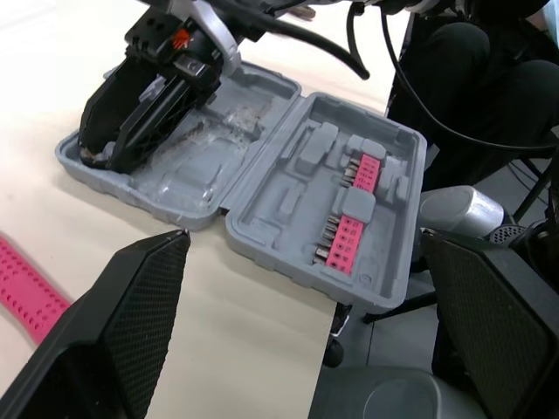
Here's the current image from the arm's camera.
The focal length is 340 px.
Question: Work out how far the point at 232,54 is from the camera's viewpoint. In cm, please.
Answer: 21.6 centimetres

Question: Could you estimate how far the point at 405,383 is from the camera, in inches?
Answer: 10.4 inches

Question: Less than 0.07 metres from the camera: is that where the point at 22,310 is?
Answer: No

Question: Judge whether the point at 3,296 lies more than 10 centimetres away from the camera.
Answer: Yes

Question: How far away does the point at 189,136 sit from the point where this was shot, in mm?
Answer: 277 millimetres

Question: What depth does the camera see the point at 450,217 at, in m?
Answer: 0.379 metres

